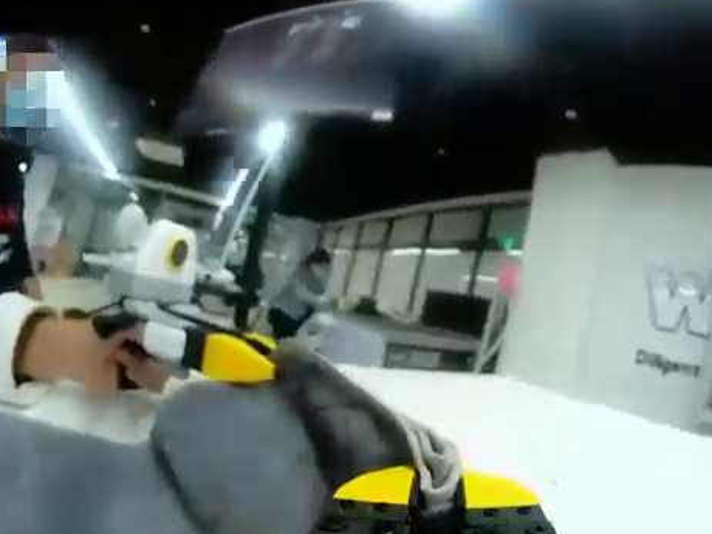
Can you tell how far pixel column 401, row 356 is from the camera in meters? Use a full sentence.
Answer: The photo places pixel column 401, row 356 at a depth of 2.17m.
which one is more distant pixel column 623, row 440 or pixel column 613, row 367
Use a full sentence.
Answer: In this photo, of pixel column 623, row 440 and pixel column 613, row 367, the more distant one is pixel column 613, row 367.
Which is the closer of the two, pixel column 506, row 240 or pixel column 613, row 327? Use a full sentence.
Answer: Checking pixel column 506, row 240 against pixel column 613, row 327, the one with less depth is pixel column 613, row 327.
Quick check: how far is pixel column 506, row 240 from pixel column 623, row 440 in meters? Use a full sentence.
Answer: Between pixel column 506, row 240 and pixel column 623, row 440, the distance is 3.31m.
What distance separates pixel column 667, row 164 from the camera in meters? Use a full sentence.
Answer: From the lens, pixel column 667, row 164 is about 1.64m away.
